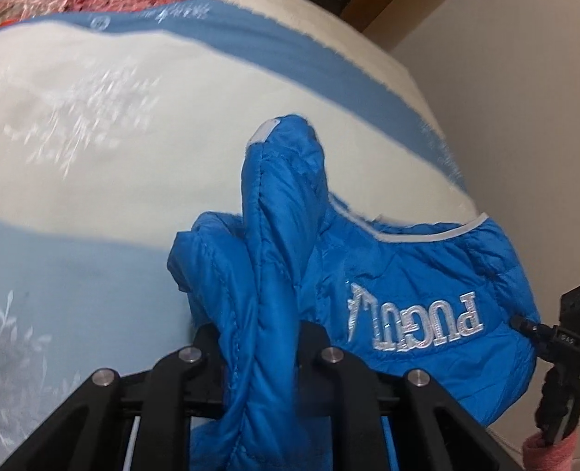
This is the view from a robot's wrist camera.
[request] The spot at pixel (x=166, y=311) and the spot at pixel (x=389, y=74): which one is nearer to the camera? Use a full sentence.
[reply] When the spot at pixel (x=166, y=311) and the spot at pixel (x=389, y=74) are compared by distance to the camera, the closer is the spot at pixel (x=166, y=311).
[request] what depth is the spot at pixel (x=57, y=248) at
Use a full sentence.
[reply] The spot at pixel (x=57, y=248) appears at a camera distance of 0.18 m.
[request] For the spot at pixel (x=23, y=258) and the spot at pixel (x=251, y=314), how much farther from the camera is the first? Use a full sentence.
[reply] Compared with the spot at pixel (x=251, y=314), the spot at pixel (x=23, y=258) is farther from the lens by 0.07 m.
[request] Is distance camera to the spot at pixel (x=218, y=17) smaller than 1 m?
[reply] yes
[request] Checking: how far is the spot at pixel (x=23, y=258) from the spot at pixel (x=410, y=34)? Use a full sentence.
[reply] A straight line from the spot at pixel (x=23, y=258) to the spot at pixel (x=410, y=34) would be 2.68 m long.
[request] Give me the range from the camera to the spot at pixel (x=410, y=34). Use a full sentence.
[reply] The image puts the spot at pixel (x=410, y=34) at a depth of 1.79 m.
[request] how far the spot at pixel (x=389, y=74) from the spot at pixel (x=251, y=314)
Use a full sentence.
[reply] Taking depth into account, the spot at pixel (x=389, y=74) and the spot at pixel (x=251, y=314) are 1.09 m apart.
